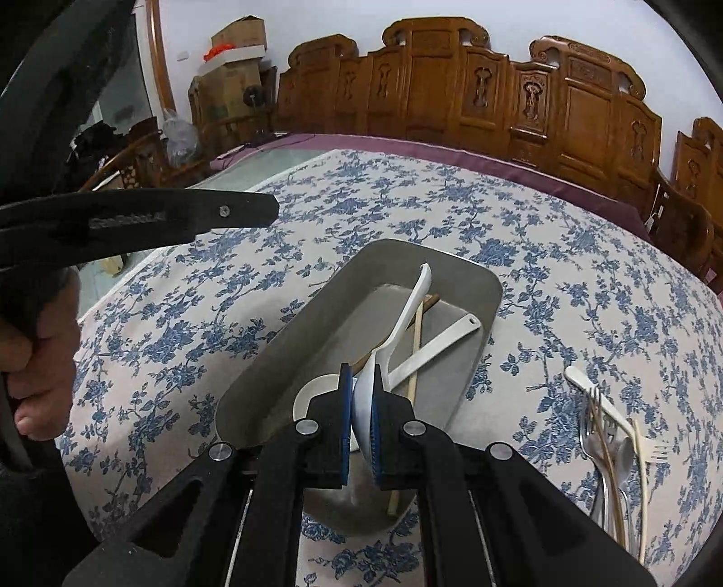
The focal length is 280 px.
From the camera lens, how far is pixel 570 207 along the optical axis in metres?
0.39

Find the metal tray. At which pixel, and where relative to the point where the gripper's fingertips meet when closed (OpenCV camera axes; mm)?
[280,356], offset (-56, -1, 55)

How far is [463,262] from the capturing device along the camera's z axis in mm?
217

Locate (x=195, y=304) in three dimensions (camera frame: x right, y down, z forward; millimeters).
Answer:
(-192, -1, 286)

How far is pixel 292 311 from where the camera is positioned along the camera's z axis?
0.26m

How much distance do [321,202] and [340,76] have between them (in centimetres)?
128.3

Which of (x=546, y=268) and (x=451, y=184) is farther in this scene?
(x=451, y=184)

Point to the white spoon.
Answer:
(398, 325)

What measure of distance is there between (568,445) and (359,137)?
1401 millimetres

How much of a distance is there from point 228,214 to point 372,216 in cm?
29.3

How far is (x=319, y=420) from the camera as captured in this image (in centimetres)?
8.1

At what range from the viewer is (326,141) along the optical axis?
1188 mm

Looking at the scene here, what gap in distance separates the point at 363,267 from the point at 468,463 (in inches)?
7.82

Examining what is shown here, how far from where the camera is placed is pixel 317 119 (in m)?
1.35

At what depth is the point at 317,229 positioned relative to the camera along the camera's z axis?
0.37 meters

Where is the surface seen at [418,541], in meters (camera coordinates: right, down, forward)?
(0.036, 0.146, 0.122)

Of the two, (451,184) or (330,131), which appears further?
(330,131)

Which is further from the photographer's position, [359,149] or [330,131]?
[330,131]

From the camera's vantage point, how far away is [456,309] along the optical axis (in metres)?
0.25
